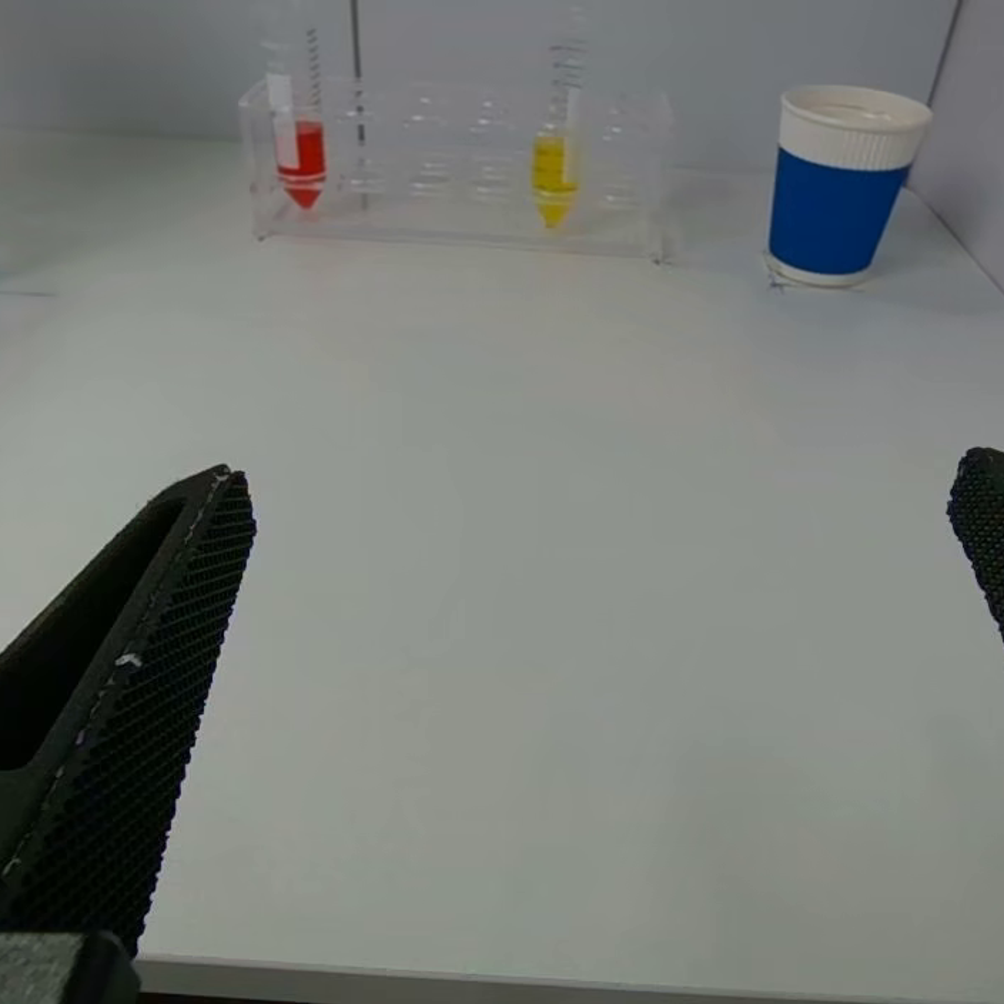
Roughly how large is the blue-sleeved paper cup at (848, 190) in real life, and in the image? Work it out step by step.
Real size ≈ 11.0 cm
Edge pixels: (839, 285), (858, 87)
Size in the image = √((858 − 839)² + (285 − 87)²) = 199 px
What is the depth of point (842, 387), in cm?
42.5
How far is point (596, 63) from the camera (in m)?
0.635
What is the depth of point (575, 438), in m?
0.382
